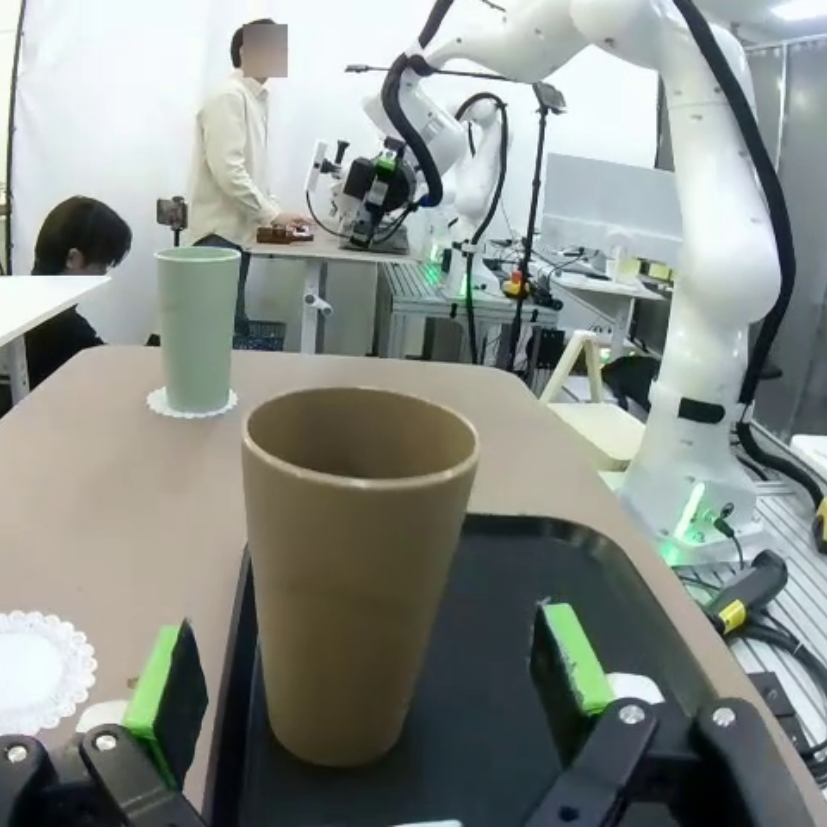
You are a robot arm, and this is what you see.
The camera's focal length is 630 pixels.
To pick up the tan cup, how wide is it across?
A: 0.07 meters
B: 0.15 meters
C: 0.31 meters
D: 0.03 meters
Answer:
A
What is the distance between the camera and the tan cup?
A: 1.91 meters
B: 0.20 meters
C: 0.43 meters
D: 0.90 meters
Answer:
B
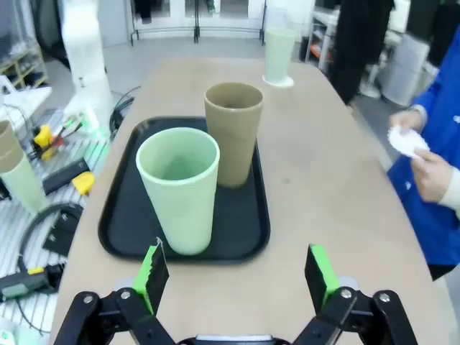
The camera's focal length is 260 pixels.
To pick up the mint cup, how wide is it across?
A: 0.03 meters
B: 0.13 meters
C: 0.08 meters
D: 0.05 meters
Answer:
C
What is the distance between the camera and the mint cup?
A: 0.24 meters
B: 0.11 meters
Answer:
A
